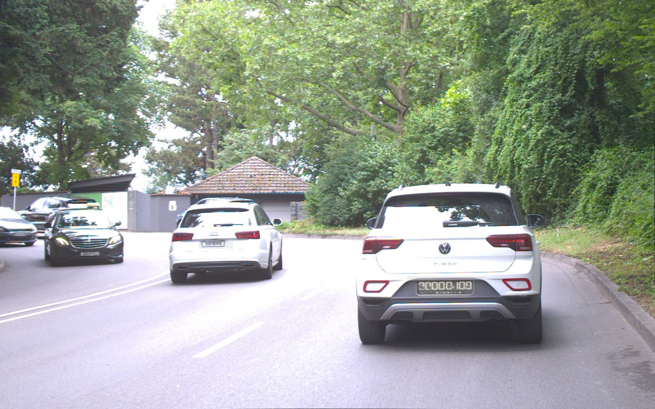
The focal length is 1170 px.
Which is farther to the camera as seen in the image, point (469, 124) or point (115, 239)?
point (469, 124)

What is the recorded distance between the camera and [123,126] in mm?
61152

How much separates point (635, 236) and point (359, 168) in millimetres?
20410

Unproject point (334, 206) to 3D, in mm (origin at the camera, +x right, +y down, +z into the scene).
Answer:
(322, 234, 43532)

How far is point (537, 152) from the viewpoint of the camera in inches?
1171

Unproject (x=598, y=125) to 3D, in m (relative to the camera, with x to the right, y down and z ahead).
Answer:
(6.87, -1.88, 29.39)

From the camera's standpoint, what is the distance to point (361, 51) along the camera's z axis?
4891 centimetres

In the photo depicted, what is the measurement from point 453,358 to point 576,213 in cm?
1953

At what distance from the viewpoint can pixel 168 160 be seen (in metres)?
73.2

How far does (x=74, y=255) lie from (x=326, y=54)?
15232 mm

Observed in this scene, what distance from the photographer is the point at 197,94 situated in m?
71.9

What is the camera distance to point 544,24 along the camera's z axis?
1081 inches

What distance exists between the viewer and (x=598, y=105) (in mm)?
29699

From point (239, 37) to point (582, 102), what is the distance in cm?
1873

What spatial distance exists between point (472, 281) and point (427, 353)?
980mm

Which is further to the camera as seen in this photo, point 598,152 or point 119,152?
point 119,152

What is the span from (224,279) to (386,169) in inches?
777

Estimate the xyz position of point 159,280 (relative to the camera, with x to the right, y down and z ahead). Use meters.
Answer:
(-3.22, 1.55, 22.71)

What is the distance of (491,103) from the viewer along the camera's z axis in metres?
33.2

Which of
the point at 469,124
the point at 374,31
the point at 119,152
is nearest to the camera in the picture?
the point at 469,124

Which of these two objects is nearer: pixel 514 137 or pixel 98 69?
pixel 98 69

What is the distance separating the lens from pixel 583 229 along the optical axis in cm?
2777

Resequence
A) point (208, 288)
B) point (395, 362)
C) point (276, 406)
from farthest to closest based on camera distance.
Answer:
point (208, 288), point (395, 362), point (276, 406)
